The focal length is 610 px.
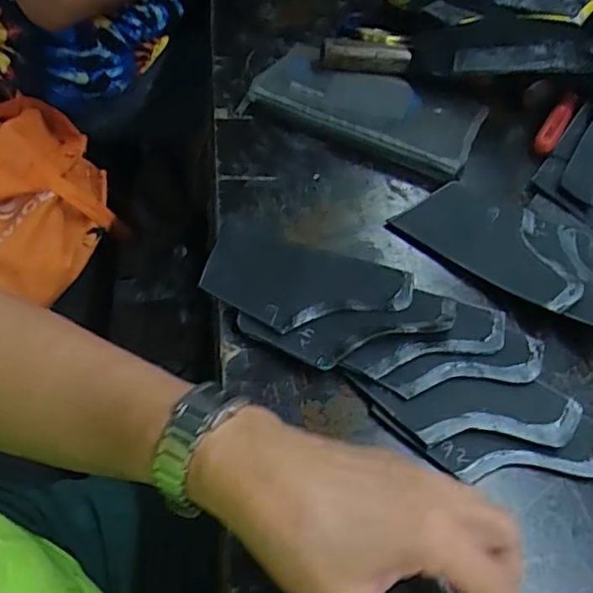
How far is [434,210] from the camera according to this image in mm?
496

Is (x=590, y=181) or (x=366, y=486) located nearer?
(x=366, y=486)

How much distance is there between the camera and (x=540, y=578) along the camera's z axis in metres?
0.334

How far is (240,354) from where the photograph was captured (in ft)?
1.298

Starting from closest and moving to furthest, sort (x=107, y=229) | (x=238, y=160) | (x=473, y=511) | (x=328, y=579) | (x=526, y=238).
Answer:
(x=328, y=579)
(x=473, y=511)
(x=526, y=238)
(x=238, y=160)
(x=107, y=229)

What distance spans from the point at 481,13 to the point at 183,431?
19.12 inches

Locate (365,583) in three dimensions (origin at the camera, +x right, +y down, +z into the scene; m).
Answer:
(0.028, 0.116, 0.246)

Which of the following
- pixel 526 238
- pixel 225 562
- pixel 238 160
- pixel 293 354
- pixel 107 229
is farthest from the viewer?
pixel 107 229

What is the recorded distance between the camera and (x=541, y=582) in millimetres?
333

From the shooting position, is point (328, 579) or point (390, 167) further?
point (390, 167)

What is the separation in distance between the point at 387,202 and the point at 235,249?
140 millimetres

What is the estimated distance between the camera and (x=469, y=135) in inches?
21.17

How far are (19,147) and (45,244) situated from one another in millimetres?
131

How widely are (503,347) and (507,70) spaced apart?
0.892 feet

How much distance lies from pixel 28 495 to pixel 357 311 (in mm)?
263

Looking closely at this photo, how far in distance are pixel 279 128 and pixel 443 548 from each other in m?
0.402

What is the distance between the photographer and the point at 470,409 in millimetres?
379

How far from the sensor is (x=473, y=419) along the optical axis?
0.376m

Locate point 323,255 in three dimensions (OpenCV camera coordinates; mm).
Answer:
(20, -30, 451)

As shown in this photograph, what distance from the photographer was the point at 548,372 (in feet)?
1.346

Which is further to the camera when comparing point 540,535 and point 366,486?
point 540,535

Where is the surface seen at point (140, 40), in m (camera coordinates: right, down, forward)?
(-0.198, -0.326, 0.776)

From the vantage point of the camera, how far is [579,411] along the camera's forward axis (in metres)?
0.383
